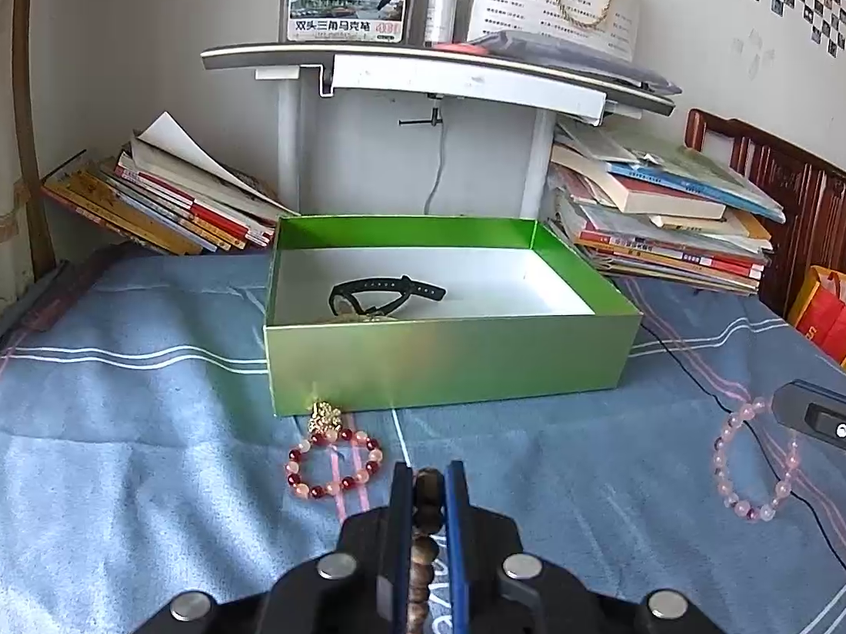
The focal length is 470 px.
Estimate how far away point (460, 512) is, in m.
0.094
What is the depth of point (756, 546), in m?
0.243
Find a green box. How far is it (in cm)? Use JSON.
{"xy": [559, 330], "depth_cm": 32.3}
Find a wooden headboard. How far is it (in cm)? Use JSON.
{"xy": [819, 215], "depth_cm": 84.2}
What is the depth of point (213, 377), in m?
0.328
